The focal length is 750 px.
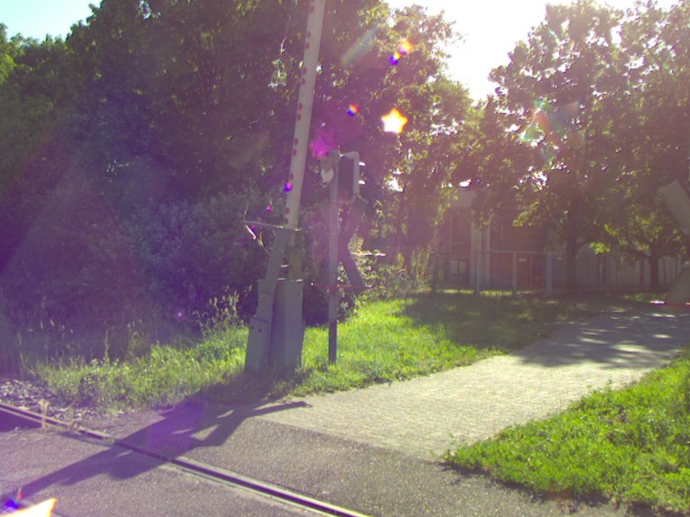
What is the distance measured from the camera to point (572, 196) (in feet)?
112

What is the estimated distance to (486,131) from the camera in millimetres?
34633

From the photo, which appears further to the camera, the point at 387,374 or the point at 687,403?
the point at 387,374

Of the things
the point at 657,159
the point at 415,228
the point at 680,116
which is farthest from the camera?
the point at 415,228

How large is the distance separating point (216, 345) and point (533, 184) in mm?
24668

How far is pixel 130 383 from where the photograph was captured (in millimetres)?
8158

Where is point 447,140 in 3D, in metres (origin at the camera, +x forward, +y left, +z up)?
(42.67, -5.37, 6.12)

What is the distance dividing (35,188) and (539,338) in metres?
11.7

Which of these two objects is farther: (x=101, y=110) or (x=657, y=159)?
(x=657, y=159)

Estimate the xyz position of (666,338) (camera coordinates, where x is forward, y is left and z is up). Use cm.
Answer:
(1667, -636, -157)

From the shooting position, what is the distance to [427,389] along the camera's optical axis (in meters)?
9.06

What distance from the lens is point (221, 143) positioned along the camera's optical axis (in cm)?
2710

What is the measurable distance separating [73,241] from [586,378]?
39.7 ft

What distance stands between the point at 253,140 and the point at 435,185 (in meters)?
28.5

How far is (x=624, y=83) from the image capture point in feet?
107

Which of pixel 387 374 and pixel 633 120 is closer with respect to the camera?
pixel 387 374

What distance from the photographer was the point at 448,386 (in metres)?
9.46

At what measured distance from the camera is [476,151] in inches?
1378

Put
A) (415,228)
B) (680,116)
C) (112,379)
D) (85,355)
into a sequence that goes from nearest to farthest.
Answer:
(112,379) < (85,355) < (680,116) < (415,228)

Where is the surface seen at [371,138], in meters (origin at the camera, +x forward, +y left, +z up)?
(23.99, -0.76, 3.59)

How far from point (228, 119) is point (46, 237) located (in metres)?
9.98

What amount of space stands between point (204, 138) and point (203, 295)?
11865 millimetres

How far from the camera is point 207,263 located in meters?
15.6
